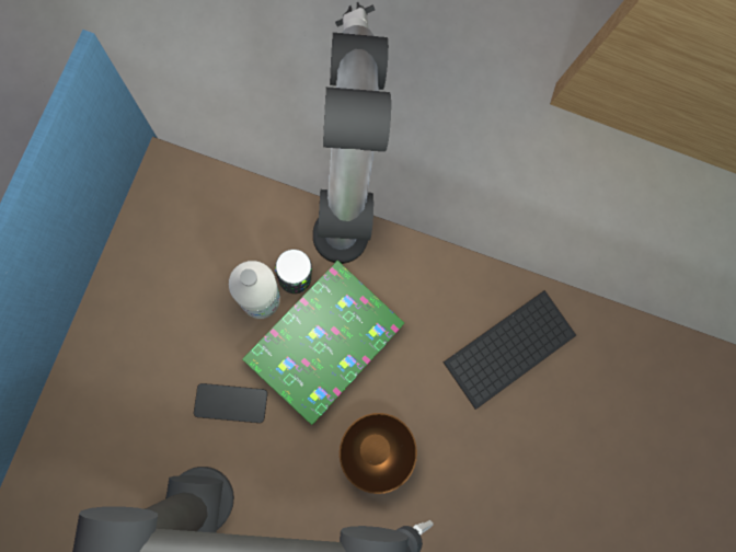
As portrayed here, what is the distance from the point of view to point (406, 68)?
7.579 ft

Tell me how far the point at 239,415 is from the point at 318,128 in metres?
1.164

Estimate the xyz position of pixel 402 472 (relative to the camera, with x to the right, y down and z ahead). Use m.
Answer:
(0.075, 0.426, 1.399)

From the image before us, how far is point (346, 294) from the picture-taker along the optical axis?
4.698 ft

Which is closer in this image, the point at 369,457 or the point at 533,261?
the point at 369,457

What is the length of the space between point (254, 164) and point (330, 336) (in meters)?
0.984

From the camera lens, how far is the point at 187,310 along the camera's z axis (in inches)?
57.20

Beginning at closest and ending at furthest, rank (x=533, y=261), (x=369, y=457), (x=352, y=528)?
(x=352, y=528), (x=369, y=457), (x=533, y=261)

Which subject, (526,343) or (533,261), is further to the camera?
(533,261)

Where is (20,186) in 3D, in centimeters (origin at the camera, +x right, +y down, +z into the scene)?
(-55.0, -14.1, 103.7)

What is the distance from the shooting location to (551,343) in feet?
4.928

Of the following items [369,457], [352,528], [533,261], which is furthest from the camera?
[533,261]

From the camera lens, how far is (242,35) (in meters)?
2.273

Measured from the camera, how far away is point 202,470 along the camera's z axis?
53.78 inches

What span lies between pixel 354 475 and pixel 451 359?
13.21 inches

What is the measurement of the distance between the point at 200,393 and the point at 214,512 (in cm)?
26.6

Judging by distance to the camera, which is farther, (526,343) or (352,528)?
(526,343)

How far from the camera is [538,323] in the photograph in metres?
1.504

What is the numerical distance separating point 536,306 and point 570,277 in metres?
0.791

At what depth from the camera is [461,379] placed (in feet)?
4.809

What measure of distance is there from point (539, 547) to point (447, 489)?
0.244 metres

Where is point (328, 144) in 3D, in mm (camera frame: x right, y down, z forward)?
(-66, -218, 1070)

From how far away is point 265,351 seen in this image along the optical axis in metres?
1.395
